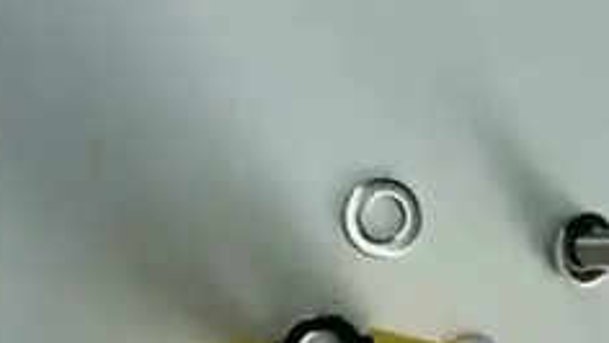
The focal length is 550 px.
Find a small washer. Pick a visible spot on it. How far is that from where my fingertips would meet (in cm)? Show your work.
Where the fingertips would meet: at (333, 321), depth ~ 12.8 cm
Small washer: at (380, 189), depth ~ 13.2 cm
Ahead = object depth - fingertip depth = 13.2 - 12.8 = 0.4 cm
Right of the fingertips ~ 1.1 cm
Down from the fingertips ~ -3.3 cm
Straight-line distance = sqrt(ahead**2 + right**2 + down**2) = sqrt(0.4**2 + 1.1**2 + (-3.3)**2) = 3.5 cm
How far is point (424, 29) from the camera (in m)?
0.14
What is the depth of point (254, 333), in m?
0.12
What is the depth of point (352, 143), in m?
0.13
